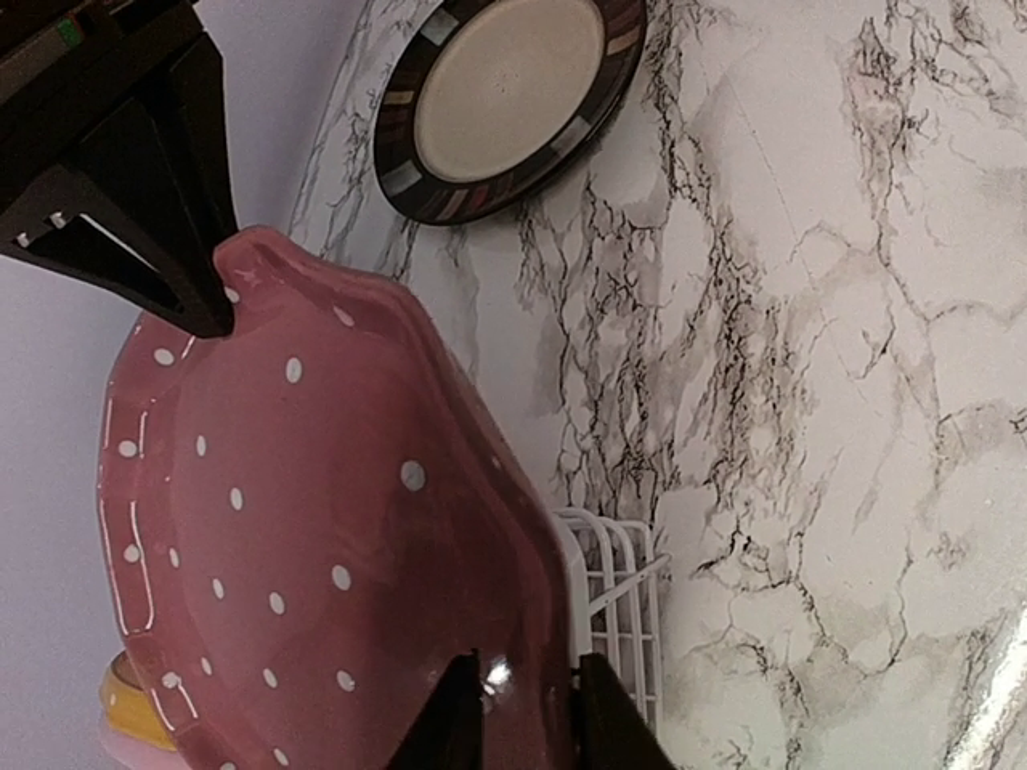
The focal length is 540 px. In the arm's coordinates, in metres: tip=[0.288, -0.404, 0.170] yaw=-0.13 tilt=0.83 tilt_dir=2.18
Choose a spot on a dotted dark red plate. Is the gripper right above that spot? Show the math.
Dotted dark red plate: at (305, 546)
Where the gripper would land: (744, 558)
Offset right in the image ≈ -0.063 m
Offset up in the image ≈ 0.021 m
Image right, in the arm's axes = (cos(yaw), sin(yaw)) = (cos(-0.13), sin(-0.13)) = (0.992, -0.130)
Image up, in the arm's axes = (-sin(yaw), cos(yaw)) = (0.130, 0.992)
Move = offset right × image right + offset up × image up = -0.063 × (0.992, -0.130) + 0.021 × (0.130, 0.992) = (-0.060, 0.029) m
New position = tip + move = (0.288, -0.404) + (-0.060, 0.029) = (0.228, -0.375) m
Length of the move = √((-0.060)² + 0.029²) = 0.067 m
Lined up (within 0.02 m)? 0.067 ≥ 0.02, so no
